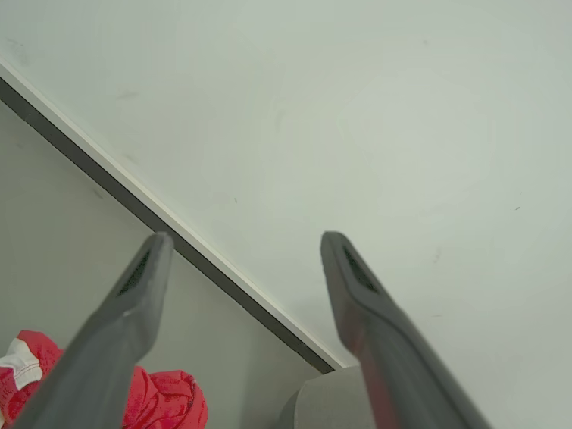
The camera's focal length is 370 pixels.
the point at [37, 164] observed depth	622 millimeters.
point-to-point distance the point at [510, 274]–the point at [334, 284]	856 millimeters.
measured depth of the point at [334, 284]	96 millimeters.
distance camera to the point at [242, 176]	705 millimeters.
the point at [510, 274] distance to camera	817 millimeters.
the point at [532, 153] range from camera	669 millimeters.
